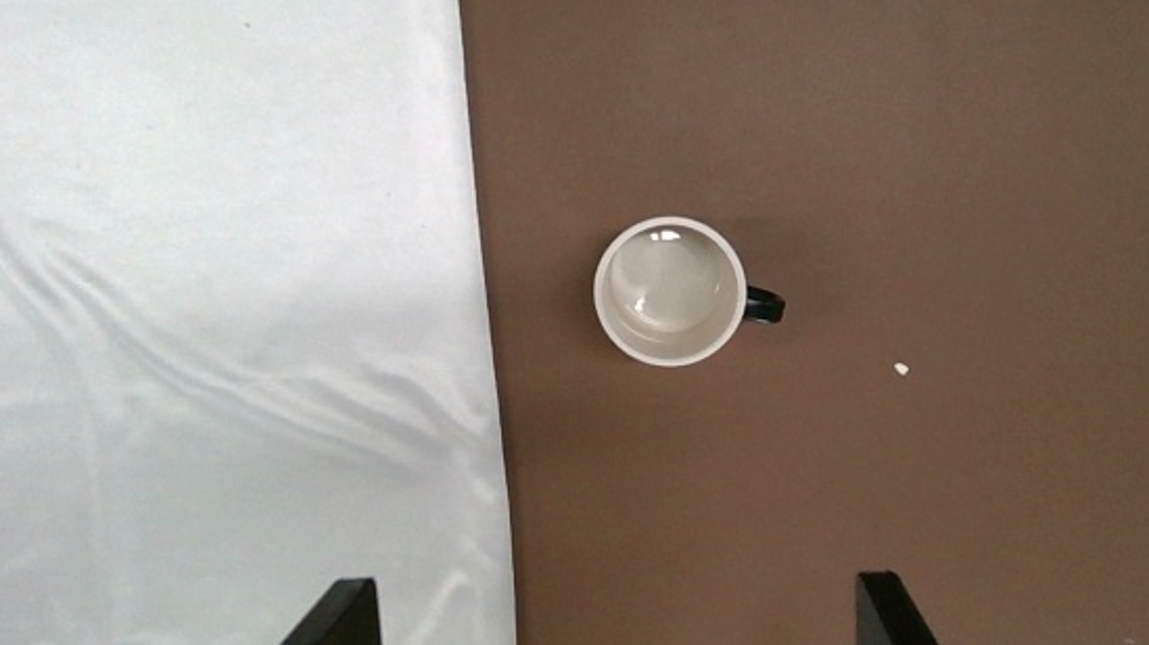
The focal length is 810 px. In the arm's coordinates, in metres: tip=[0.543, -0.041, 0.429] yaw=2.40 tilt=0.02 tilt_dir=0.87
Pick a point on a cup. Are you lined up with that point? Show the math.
Cup: pixel (675, 295)
Going straight down, the gripper lands at: (652, 298)
Offset right in the image ≈ 0.016 m
Offset up in the image ≈ 0.001 m
Image right, in the arm's axes = (cos(yaw), sin(yaw)) = (cos(2.40), sin(2.40)) = (-0.737, 0.675)
Image up, in the arm's axes = (-sin(yaw), cos(yaw)) = (-0.675, -0.737)
Move = offset right × image right + offset up × image up = 0.016 × (-0.737, 0.675) + 0.001 × (-0.675, -0.737) = (-0.012, 0.010) m
Goal = tip + move = (0.543, -0.041) + (-0.012, 0.010) = (0.531, -0.031) m
Length of the move = √((-0.012)² + 0.010²) = 0.016 m
Lined up (within 0.02 m)? 0.016 < 0.02, so yes
